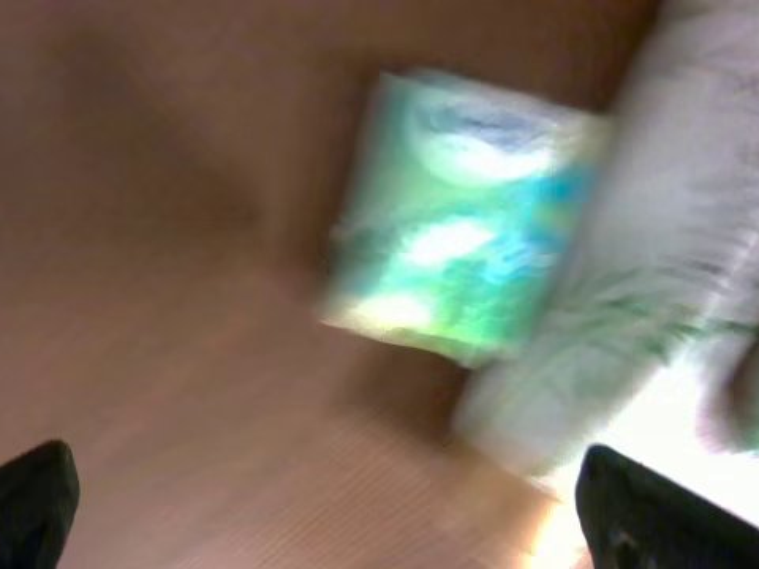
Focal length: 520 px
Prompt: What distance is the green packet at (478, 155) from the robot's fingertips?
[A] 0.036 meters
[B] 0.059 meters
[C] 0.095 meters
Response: [C] 0.095 meters

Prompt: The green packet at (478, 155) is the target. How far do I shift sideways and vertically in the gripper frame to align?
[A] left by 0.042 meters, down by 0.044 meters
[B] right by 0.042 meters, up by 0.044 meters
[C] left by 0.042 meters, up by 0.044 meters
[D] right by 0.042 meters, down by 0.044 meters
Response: [B] right by 0.042 meters, up by 0.044 meters

